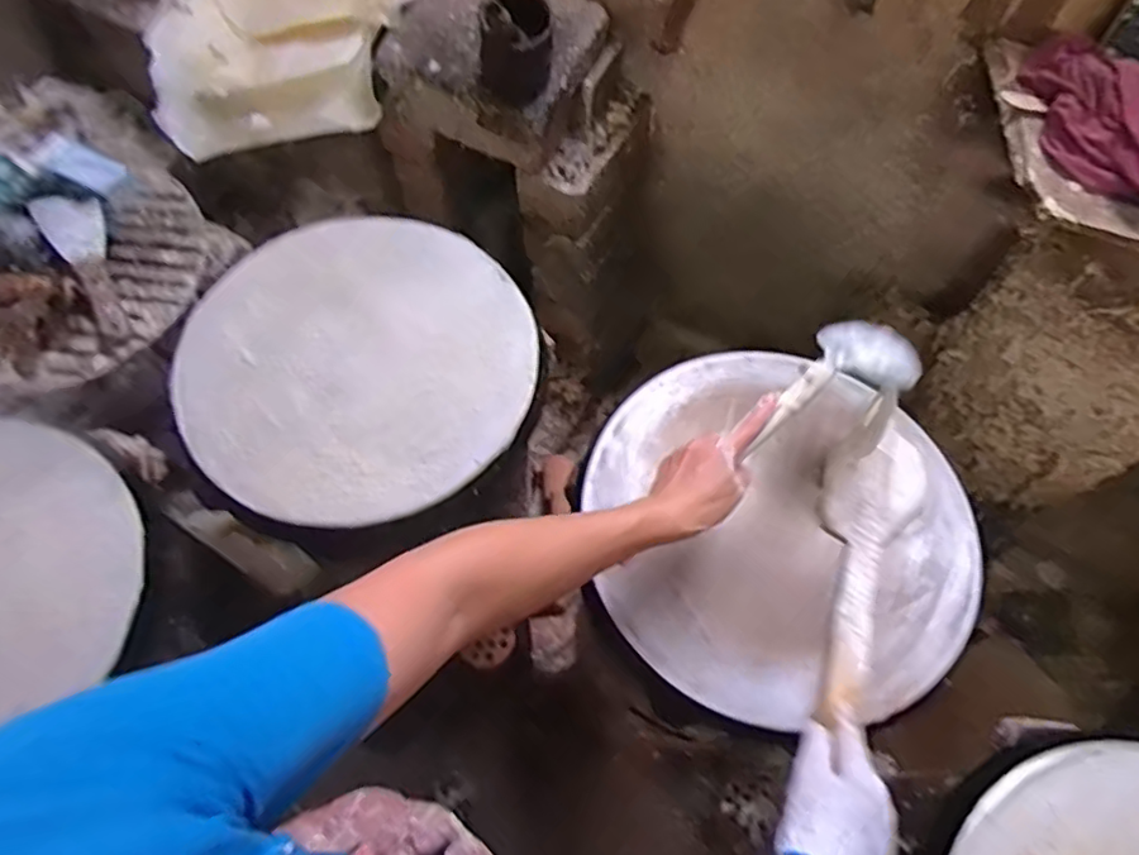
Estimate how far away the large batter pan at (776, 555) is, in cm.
71.9
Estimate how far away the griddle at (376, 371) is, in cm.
79.9
